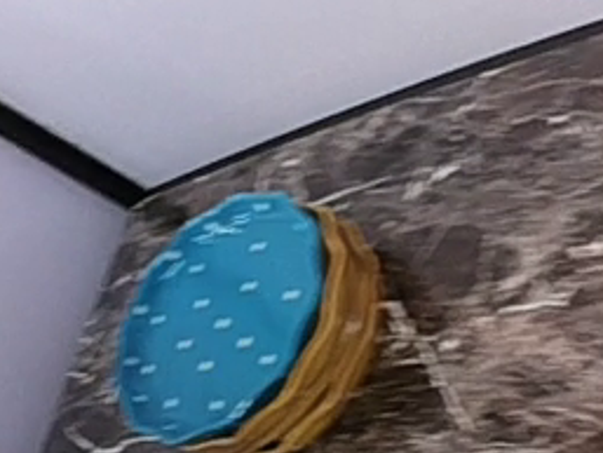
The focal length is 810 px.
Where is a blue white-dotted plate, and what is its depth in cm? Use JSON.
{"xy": [221, 315], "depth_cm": 57.7}
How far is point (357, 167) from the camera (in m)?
0.640
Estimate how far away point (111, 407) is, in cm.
79.5
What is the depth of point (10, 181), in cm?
94.1
